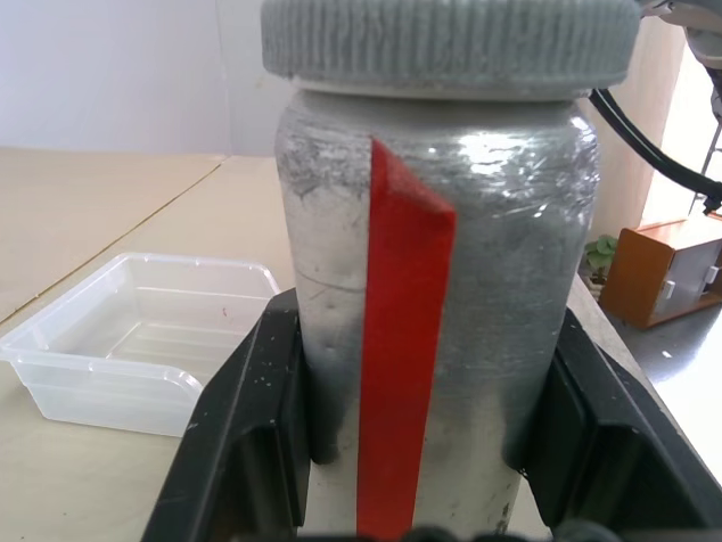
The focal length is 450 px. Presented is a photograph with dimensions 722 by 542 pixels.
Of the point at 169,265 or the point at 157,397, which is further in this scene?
the point at 169,265

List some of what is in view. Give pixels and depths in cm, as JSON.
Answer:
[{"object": "box", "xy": [138, 336], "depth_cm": 27.3}]

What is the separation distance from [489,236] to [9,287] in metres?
0.382

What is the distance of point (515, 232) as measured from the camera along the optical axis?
0.055 metres

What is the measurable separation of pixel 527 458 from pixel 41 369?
204 mm

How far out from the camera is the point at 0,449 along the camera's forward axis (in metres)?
0.195

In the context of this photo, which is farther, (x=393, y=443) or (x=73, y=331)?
(x=73, y=331)

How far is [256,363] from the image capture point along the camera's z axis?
66 millimetres

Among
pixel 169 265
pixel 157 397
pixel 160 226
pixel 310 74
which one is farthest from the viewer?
pixel 160 226

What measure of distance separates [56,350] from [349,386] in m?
0.225

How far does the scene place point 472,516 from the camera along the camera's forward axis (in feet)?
0.254

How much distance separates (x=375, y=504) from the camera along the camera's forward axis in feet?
0.239

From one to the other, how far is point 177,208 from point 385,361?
0.467 metres

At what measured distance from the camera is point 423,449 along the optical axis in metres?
0.067

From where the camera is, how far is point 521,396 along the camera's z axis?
2.59 inches

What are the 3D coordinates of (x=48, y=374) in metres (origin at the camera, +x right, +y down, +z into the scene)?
(-0.137, 0.045, 0.192)

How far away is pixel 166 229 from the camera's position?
1.390ft

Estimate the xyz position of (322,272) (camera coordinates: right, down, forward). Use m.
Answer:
(-0.005, 0.000, 0.061)
